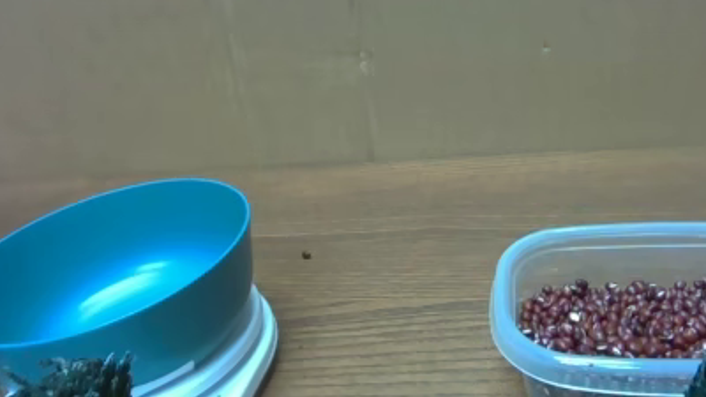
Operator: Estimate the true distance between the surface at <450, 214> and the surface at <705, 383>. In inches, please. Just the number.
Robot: 16.8
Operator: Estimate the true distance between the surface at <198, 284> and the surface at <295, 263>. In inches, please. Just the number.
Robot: 7.5
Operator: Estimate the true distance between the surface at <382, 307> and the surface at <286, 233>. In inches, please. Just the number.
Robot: 6.1
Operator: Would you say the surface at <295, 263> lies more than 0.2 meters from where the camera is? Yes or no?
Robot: Yes
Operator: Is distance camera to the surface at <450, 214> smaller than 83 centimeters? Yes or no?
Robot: Yes
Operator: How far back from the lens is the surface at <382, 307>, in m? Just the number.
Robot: 0.412
